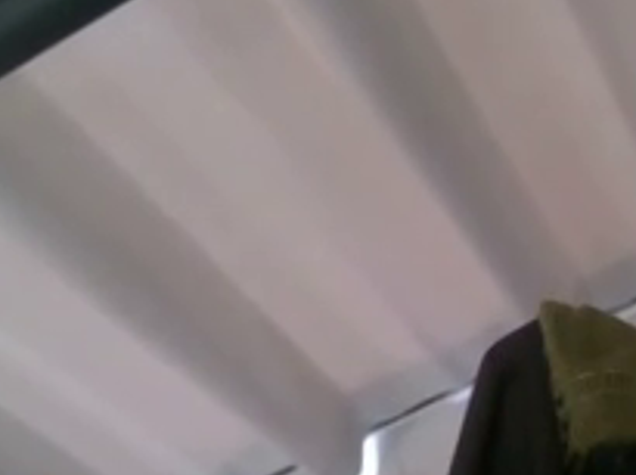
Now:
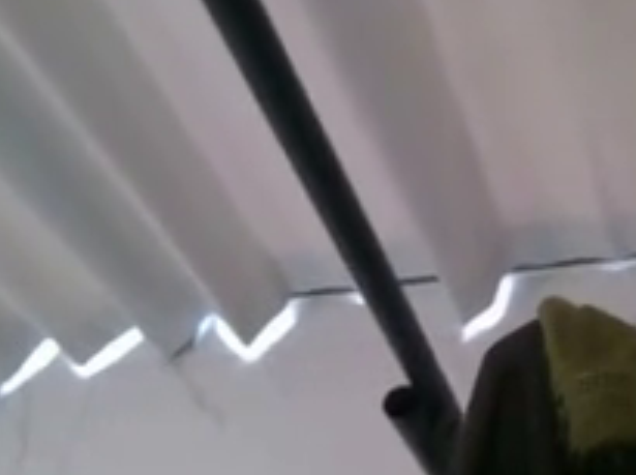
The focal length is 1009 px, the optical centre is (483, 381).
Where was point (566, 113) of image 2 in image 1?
[356, 279]
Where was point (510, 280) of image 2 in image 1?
[372, 440]
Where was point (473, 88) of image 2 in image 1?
[261, 287]
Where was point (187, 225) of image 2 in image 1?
out of view
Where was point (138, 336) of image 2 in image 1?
out of view
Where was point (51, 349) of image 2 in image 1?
out of view
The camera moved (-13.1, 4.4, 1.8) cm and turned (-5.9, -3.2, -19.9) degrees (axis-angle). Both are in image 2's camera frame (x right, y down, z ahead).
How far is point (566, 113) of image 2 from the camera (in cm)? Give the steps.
Same point in image 1: (356, 279)
Lens distortion: small
Corrected for the turn = (356, 279) rotated by (5.9, 3.2, 19.9) degrees = (471, 147)
Shift in x = 471 - 566 = -95 px
Pixels from centre = 471 - 483 = -12 px
Depth = (focal length × move right - pixels from centre × move ahead) / shift = (1009 × (-13.1) - (-12) × 1.8) / (-95) = (-13217.9 - (-21.6)) / (-95) = -13196.3 / (-95) = 138.9 cm
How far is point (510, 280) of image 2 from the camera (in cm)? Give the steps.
Same point in image 1: (372, 440)
Lens distortion: small
Corrected for the turn = (372, 440) rotated by (5.9, 3.2, 19.9) degrees = (432, 307)
Shift in x = 432 - 510 = -78 px
Pixels from centre = 432 - 483 = -51 px
Depth = (focal length × move right - pixels from centre × move ahead) / shift = (1009 × (-13.1) - (-51) × 1.8) / (-78) = (-13217.9 - (-91.8)) / (-78) = -13126.1 / (-78) = 168.3 cm
